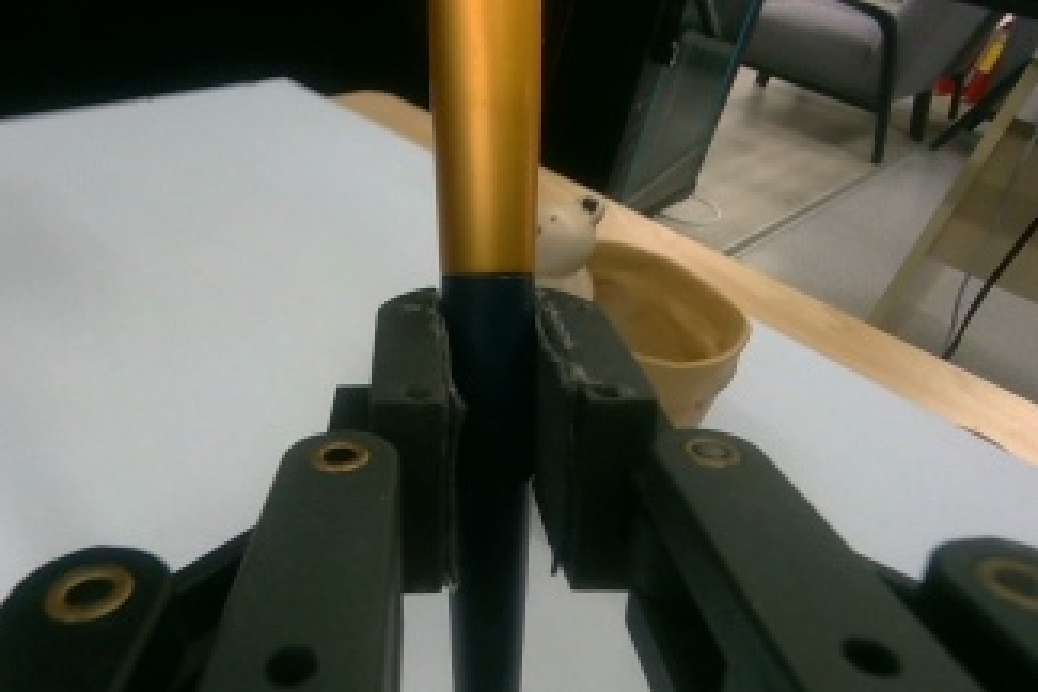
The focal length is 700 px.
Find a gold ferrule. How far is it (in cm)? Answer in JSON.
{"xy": [485, 219], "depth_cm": 8.2}
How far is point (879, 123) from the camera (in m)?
2.798
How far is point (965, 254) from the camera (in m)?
1.276
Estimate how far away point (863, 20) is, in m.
2.714
